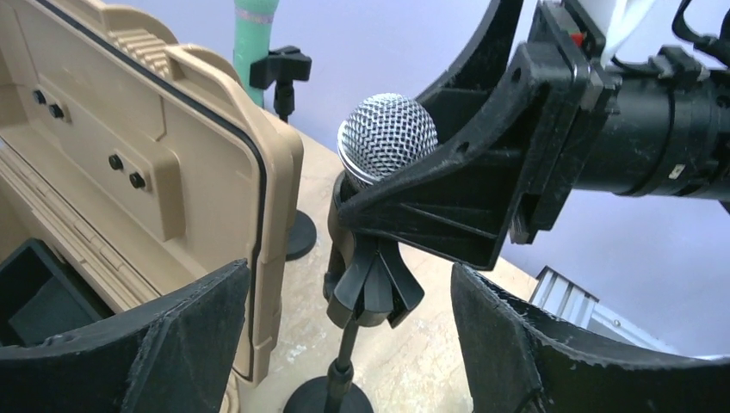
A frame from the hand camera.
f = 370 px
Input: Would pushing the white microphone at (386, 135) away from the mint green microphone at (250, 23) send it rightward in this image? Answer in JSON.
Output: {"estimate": "yes"}
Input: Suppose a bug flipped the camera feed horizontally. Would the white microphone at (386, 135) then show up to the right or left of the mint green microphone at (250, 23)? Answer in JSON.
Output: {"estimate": "left"}
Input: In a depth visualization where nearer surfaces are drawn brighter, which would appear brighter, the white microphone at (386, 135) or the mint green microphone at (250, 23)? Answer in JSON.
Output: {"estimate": "the white microphone"}
